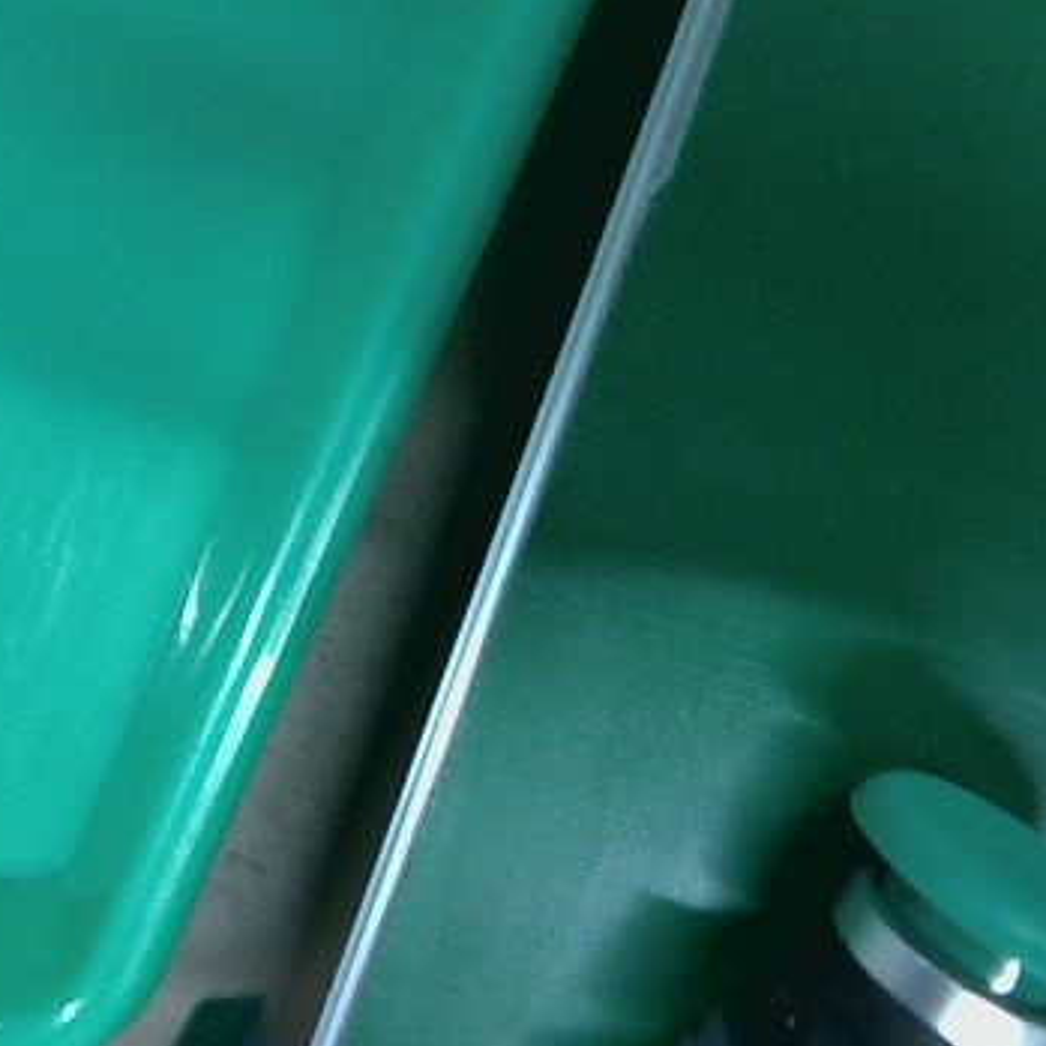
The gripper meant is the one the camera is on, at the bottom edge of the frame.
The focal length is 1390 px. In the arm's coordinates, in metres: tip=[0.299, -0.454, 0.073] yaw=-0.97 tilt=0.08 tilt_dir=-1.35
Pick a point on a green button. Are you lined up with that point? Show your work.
Green button: at (981, 870)
Spot straight below the gripper: (671, 969)
Offset right in the picture ≈ 0.033 m
Offset up in the picture ≈ 0.018 m
Picture right, in the arm's axes = (cos(yaw), sin(yaw)) = (cos(-0.97), sin(-0.97)) = (0.565, -0.825)
Picture up, in the arm's axes = (-sin(yaw), cos(yaw)) = (0.825, 0.565)
Move = offset right × picture right + offset up × picture up = 0.033 × (0.565, -0.825) + 0.018 × (0.825, 0.565) = (0.033, -0.017) m
Goal = tip + move = (0.299, -0.454) + (0.033, -0.017) = (0.332, -0.471) m
Length of the move = √(0.033² + (-0.017)²) = 0.037 m
Lined up (within 0.02 m)? 0.037 ≥ 0.02, so no
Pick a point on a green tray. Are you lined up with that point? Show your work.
Green tray: at (70, 142)
Spot straight below the gripper: (671, 969)
Offset right in the picture ≈ -0.081 m
Offset up in the picture ≈ 0.108 m
Picture right, in the arm's axes = (cos(yaw), sin(yaw)) = (cos(-0.97), sin(-0.97)) = (0.565, -0.825)
Picture up, in the arm's axes = (-sin(yaw), cos(yaw)) = (0.825, 0.565)
Move = offset right × picture right + offset up × picture up = -0.081 × (0.565, -0.825) + 0.108 × (0.825, 0.565) = (0.043, 0.128) m
Goal = tip + move = (0.299, -0.454) + (0.043, 0.128) = (0.342, -0.326) m
Length of the move = √(0.043² + 0.128²) = 0.135 m
Lined up (within 0.02 m)? 0.135 ≥ 0.02, so no
